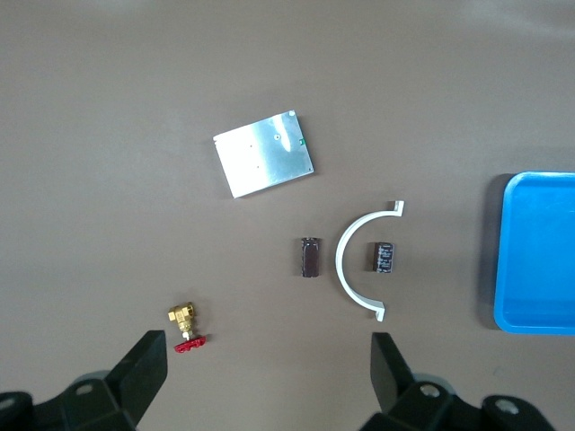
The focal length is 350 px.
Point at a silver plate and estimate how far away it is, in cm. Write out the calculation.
Location: (264, 154)
Edges: (224, 167), (304, 140)
Size in the image = √((304 - 224)² + (167 - 140)²) = 84 px
Actual size ≈ 12.8 cm
Distance from the camera = focal length × actual size / size in the image = 350 × 12.8 / 84 = 53.3 cm
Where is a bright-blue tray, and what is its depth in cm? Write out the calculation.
Location: (535, 267)
Edges: (534, 171), (534, 333)
Size in the image = 333 - 171 = 162 px
Actual size ≈ 26.1 cm
Distance from the camera = focal length × actual size / size in the image = 350 × 26.1 / 162 = 56.4 cm
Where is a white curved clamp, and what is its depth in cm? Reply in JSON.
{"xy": [370, 304], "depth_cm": 56.4}
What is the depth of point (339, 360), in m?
0.60
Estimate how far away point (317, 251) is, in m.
0.56
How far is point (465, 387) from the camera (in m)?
0.60
